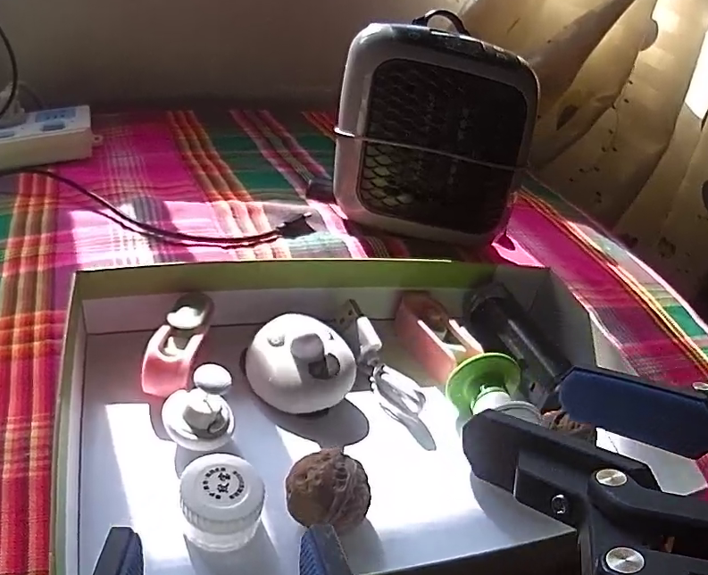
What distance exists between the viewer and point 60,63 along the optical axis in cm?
49.3

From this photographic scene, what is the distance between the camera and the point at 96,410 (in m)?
0.190

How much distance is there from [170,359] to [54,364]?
0.060m

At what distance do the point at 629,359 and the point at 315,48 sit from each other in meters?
0.467

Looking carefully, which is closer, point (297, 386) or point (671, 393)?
point (671, 393)

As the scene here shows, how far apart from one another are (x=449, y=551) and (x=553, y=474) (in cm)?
8.1

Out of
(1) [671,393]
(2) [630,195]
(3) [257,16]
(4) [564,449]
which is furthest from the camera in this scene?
(2) [630,195]

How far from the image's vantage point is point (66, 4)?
0.465 meters

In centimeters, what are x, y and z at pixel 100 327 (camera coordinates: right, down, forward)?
(-11.1, 1.5, 22.4)

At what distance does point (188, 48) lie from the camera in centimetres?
54.3

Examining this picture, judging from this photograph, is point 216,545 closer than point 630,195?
Yes

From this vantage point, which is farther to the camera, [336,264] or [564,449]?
[336,264]

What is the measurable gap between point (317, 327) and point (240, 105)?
41.4 centimetres

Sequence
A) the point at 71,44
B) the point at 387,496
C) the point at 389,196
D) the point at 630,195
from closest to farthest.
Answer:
the point at 387,496, the point at 389,196, the point at 71,44, the point at 630,195

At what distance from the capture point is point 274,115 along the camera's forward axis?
21.70 inches

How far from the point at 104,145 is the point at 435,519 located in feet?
1.300

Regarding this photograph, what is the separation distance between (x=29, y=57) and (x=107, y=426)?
1.583 ft

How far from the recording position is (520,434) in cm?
12.8

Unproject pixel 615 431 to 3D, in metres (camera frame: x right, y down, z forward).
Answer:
(0.085, 0.040, 0.157)

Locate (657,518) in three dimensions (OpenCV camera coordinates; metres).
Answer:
(0.060, 0.038, 0.086)

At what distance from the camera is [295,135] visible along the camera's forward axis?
0.505 meters

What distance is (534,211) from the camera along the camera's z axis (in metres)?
0.476

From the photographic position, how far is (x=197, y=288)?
0.764ft
